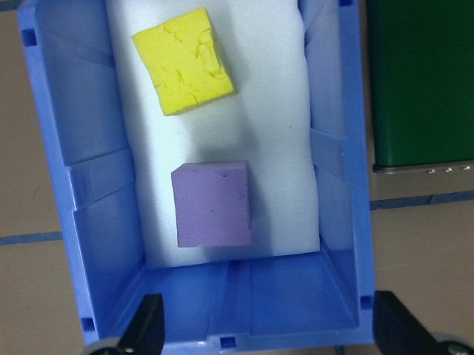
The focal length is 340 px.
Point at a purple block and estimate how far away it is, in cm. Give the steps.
Pixel: (211, 190)
Opposite edges: (176, 206), (248, 202)
Apparent size = sqrt((248 - 176)**2 + (206 - 202)**2) = 72 px
Physical size ~ 5.7 cm
Distance from the camera = focal length * physical size / apparent size = 340 * 5.7 / 72 = 26.9 cm
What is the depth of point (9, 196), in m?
0.370
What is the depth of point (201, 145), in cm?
31.6
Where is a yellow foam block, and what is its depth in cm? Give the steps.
Pixel: (176, 51)
Opposite edges: (167, 21), (199, 104)
Apparent size = sqrt((199 - 167)**2 + (104 - 21)**2) = 89 px
Physical size ~ 6.1 cm
Distance from the camera = focal length * physical size / apparent size = 340 * 6.1 / 89 = 23.3 cm
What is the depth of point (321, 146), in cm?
26.9
